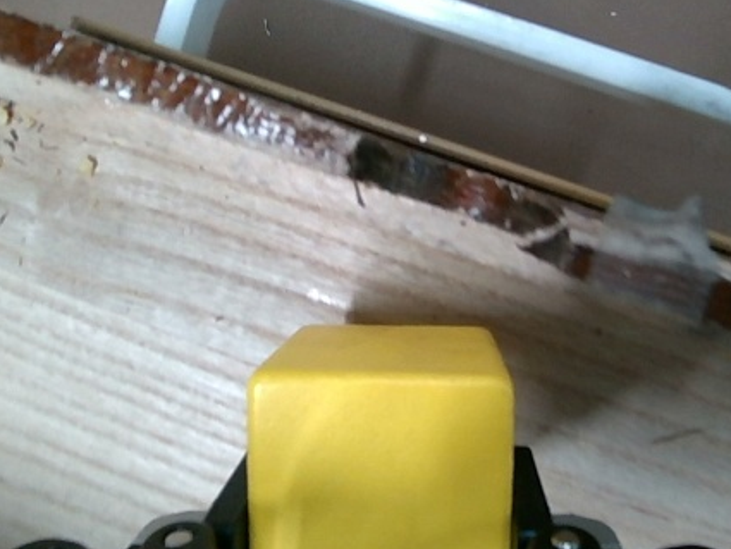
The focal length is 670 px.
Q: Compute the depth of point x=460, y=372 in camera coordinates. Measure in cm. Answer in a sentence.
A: Point x=460, y=372 lies at roughly 12.9 centimetres from the camera.
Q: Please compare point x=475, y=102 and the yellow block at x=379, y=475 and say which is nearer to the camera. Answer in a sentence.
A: Between point x=475, y=102 and the yellow block at x=379, y=475, the one that comes first in depth is the yellow block at x=379, y=475.
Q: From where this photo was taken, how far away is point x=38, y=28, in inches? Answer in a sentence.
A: The distance between the lens and point x=38, y=28 is 4.8 inches.
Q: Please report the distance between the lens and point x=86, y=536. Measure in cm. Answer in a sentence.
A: The camera sees point x=86, y=536 at a depth of 22.4 centimetres.
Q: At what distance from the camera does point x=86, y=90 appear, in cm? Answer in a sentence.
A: Point x=86, y=90 is at a depth of 12.4 centimetres.
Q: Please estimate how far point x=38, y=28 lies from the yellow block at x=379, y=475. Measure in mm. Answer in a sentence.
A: Point x=38, y=28 and the yellow block at x=379, y=475 are 103 millimetres apart.
